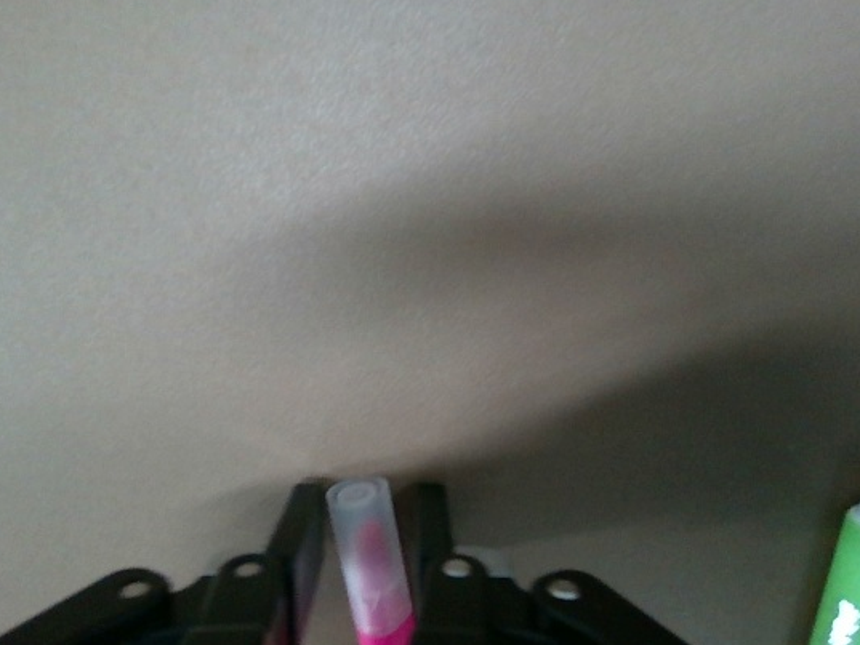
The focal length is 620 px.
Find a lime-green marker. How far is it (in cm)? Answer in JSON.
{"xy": [855, 588], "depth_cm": 14.0}
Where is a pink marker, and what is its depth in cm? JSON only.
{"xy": [370, 572], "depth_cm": 15.1}
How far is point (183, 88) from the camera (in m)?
0.136
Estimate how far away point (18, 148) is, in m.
0.142
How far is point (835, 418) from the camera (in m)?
0.140
